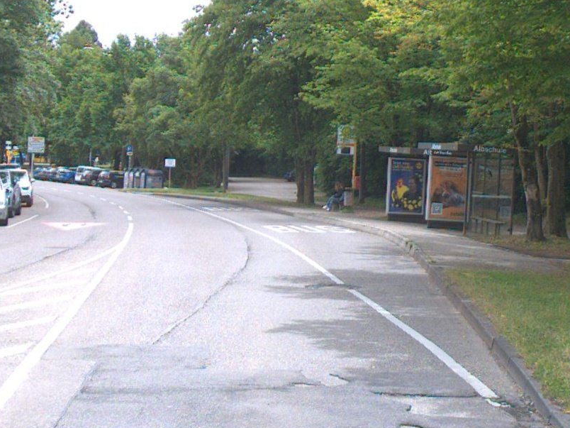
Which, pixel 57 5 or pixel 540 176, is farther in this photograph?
pixel 57 5

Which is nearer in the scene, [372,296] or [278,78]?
[372,296]

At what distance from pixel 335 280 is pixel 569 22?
571 cm

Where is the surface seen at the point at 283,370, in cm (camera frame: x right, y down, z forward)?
(-1, 117, 912)

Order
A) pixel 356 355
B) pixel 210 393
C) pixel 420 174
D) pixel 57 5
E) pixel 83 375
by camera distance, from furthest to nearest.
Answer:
pixel 57 5, pixel 420 174, pixel 356 355, pixel 83 375, pixel 210 393

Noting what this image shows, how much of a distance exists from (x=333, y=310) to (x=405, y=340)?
249cm

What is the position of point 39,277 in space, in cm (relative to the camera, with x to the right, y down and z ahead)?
(-369, 90, 1728)

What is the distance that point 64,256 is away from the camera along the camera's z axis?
71.7ft

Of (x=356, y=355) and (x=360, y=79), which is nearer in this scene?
(x=356, y=355)

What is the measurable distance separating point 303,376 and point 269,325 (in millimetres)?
3189

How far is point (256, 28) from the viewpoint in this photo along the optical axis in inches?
2129

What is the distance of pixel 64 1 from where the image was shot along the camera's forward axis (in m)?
48.2

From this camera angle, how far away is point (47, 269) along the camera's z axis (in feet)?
61.4

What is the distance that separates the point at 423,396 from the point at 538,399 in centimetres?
83

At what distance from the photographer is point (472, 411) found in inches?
305

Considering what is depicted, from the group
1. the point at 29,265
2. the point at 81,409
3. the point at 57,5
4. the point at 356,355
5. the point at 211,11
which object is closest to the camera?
the point at 81,409

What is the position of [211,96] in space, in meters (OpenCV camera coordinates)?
(-3.78, -5.74, 58.83)

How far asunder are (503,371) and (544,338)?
0.82 meters

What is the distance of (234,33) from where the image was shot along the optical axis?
55092mm

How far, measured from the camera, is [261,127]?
60.0 m

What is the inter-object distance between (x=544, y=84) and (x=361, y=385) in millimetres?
12990

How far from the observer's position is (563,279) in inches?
709

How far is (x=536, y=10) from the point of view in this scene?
18.6 meters
